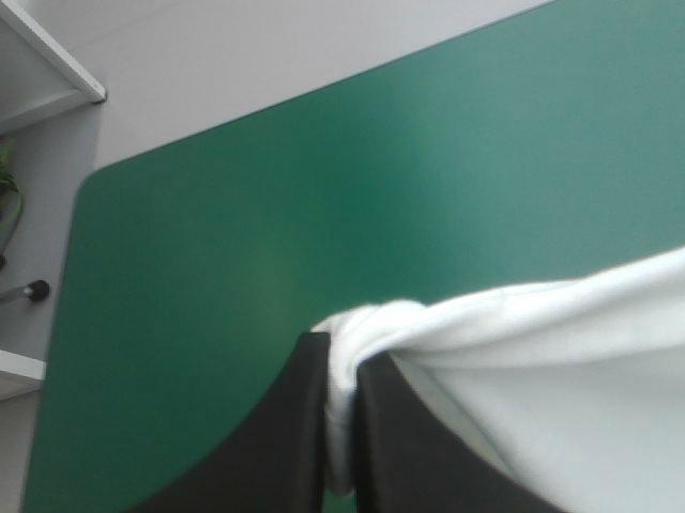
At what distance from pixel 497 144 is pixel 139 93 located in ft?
5.557

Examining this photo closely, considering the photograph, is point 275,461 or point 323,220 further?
point 323,220

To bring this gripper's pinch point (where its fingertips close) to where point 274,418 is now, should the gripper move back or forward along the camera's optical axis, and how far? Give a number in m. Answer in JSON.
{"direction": "back", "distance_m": 0.039}

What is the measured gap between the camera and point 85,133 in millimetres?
1932

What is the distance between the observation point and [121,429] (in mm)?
418

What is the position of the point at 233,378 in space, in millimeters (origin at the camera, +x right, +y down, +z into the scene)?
(-79, 113, 403)

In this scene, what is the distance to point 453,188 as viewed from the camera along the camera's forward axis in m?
0.421

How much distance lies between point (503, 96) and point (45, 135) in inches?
79.04

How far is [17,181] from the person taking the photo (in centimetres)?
192.8

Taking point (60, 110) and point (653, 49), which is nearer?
point (653, 49)

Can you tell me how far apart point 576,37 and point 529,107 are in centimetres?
8.1

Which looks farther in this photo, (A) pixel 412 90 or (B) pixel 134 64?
(B) pixel 134 64

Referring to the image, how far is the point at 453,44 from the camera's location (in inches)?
19.81

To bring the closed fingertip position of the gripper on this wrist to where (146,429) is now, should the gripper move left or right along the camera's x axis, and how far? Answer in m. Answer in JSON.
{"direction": "left", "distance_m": 0.148}

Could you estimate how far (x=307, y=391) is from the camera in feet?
0.291

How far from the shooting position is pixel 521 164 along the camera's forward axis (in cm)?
41.1

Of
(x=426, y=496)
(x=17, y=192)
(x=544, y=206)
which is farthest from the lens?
(x=17, y=192)

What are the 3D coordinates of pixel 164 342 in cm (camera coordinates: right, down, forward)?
(-14.5, 9.4, 44.3)

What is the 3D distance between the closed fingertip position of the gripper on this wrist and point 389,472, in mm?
54

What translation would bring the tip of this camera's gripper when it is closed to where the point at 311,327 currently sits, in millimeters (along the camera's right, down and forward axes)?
(-22, 42, 280)

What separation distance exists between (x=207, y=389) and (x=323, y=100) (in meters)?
0.290

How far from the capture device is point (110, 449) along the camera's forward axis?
413 mm

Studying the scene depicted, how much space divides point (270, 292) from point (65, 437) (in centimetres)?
20.3

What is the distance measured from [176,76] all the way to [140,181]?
54.96 inches

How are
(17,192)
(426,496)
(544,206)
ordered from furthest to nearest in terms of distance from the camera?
(17,192), (544,206), (426,496)

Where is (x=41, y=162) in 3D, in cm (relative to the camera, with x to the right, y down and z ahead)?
(-107.4, -24.4, 193.4)

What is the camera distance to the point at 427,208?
42.0 cm
